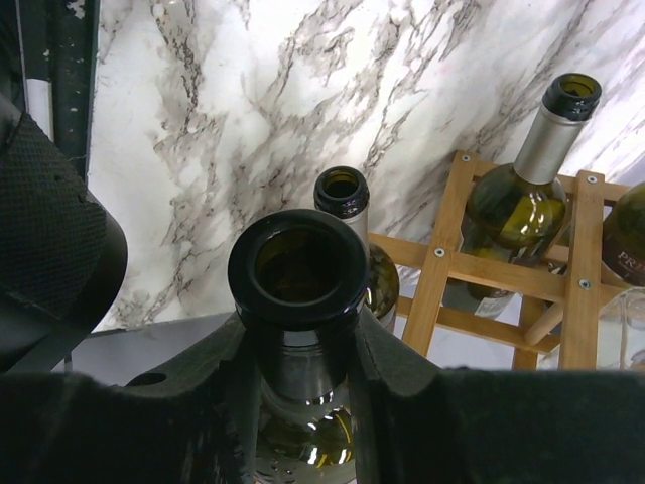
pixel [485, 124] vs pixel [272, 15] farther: pixel [485, 124]
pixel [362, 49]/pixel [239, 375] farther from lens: pixel [362, 49]
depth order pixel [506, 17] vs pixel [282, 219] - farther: pixel [506, 17]
